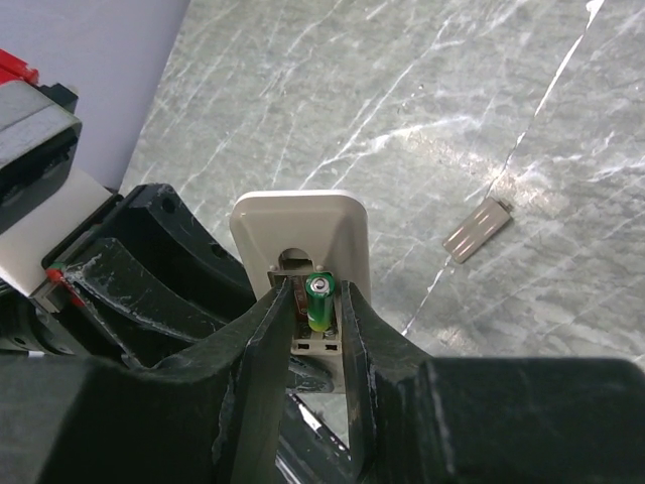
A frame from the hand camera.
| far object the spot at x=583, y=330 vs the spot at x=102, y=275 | The spot at x=583, y=330. |
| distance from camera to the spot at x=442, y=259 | 13 inches. |
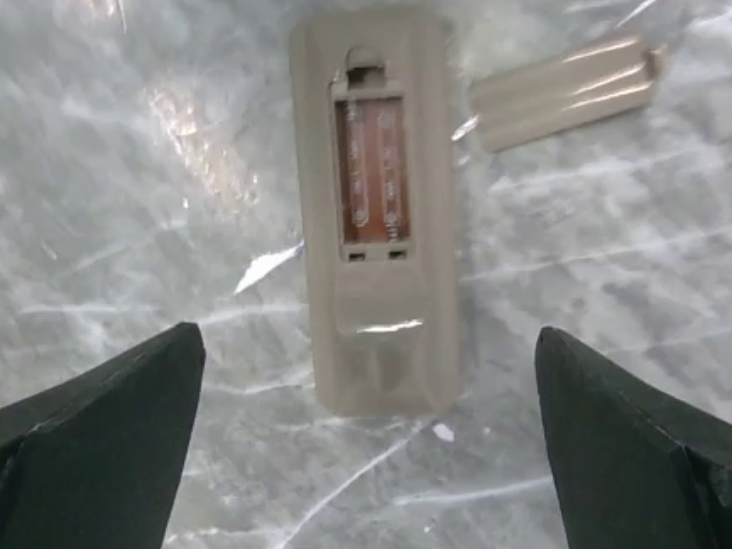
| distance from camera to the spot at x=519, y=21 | 9 inches. |
